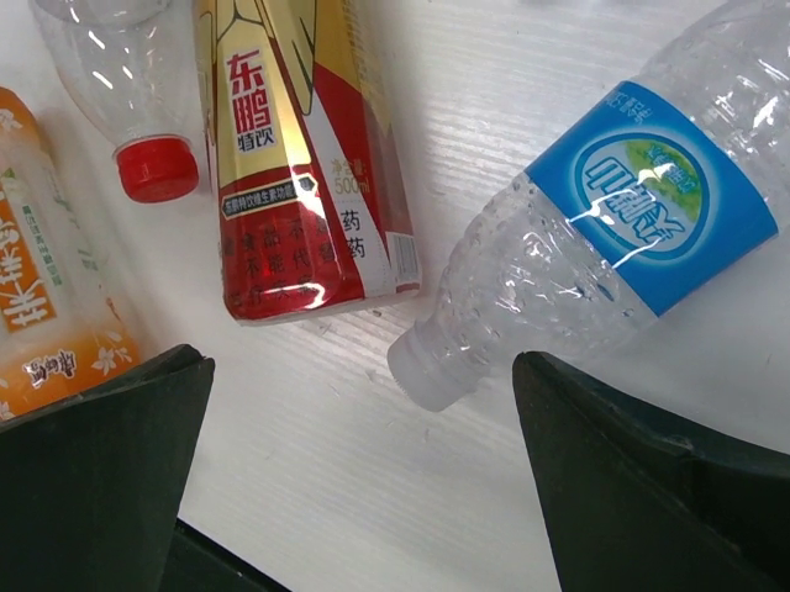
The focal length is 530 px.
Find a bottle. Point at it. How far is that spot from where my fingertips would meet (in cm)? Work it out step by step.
Where the fingertips would meet: at (359, 359), depth ~ 14.9 cm
Bottle: at (723, 142), depth ~ 13.5 cm
Forward = object depth - fingertip depth = 13.5 - 14.9 = -1.4 cm
Right of the fingertips ~ 9.4 cm
Down from the fingertips ~ -5.7 cm
Total distance = sqrt(forward**2 + right**2 + down**2) = sqrt((-1.4)**2 + 9.4**2 + (-5.7)**2) = 11.1 cm
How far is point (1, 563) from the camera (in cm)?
6.7
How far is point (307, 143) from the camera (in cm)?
16.9
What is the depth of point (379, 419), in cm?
23.6
